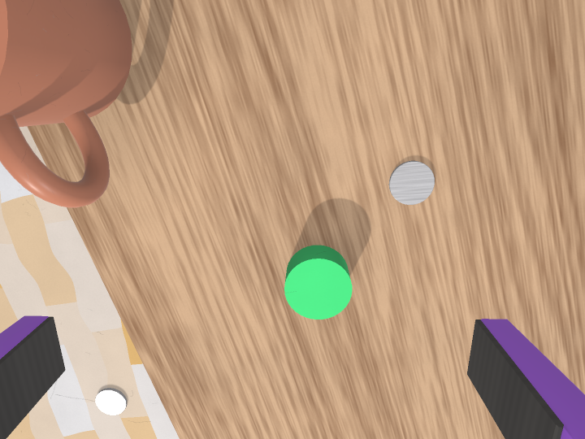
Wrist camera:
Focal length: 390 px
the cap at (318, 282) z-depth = 7.5 in.
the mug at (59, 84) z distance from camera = 5.4 in.
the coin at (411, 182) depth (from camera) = 7.5 in.
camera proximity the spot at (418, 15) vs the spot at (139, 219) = The spot at (418, 15).
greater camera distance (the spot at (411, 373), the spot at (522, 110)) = The spot at (411, 373).
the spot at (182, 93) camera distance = 7.3 in.
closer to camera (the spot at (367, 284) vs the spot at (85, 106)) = The spot at (85, 106).
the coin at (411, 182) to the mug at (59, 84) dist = 6.1 in.
